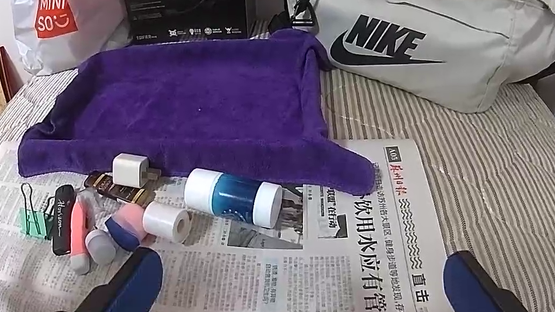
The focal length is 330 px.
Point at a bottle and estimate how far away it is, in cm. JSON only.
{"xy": [223, 195], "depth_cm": 25.1}
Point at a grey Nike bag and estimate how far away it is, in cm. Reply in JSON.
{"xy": [408, 11], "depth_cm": 34.3}
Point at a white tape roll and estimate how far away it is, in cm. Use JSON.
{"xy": [163, 222], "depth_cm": 23.7}
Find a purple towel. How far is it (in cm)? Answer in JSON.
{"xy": [238, 108], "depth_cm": 37.1}
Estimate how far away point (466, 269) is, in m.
0.092
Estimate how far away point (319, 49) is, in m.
0.410
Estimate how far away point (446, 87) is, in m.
0.366
